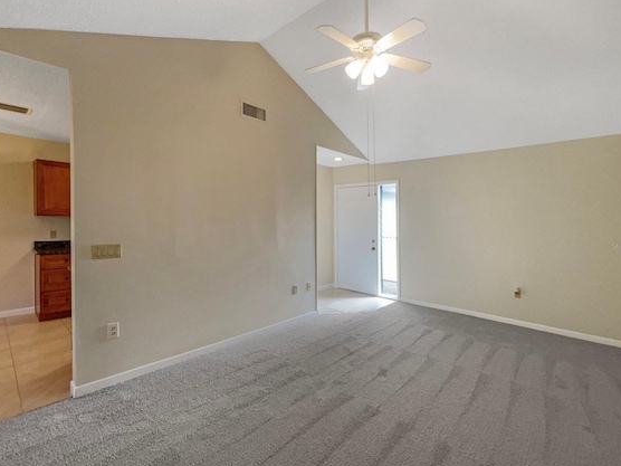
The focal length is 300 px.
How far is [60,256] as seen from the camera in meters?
4.18

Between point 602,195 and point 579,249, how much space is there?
67cm

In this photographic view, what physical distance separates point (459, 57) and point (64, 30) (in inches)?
140

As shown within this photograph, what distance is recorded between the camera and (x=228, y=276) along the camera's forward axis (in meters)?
3.36

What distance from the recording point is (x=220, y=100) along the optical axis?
10.9 ft

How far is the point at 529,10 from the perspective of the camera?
104 inches

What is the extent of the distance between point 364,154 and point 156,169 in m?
3.77

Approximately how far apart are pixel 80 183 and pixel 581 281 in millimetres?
5438

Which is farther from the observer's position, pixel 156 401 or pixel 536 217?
pixel 536 217

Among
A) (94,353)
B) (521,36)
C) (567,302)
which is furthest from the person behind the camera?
(567,302)

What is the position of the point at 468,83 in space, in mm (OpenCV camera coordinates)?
(1746, -1659, 3552)

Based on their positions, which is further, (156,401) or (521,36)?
(521,36)

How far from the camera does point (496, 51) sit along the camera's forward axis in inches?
122

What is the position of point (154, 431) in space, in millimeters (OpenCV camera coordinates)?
(-1049, 1334, 1923)

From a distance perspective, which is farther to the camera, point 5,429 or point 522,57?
point 522,57

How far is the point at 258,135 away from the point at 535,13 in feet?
9.09

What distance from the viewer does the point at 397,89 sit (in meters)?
3.91

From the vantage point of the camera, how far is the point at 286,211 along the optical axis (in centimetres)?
411

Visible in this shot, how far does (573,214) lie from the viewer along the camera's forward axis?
12.9 ft

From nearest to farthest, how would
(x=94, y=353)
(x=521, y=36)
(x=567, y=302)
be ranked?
(x=94, y=353), (x=521, y=36), (x=567, y=302)

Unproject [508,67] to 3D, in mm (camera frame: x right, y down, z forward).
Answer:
(1968, -1644, 3215)

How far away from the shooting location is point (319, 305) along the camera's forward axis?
202 inches

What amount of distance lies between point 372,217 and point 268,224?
2689 mm
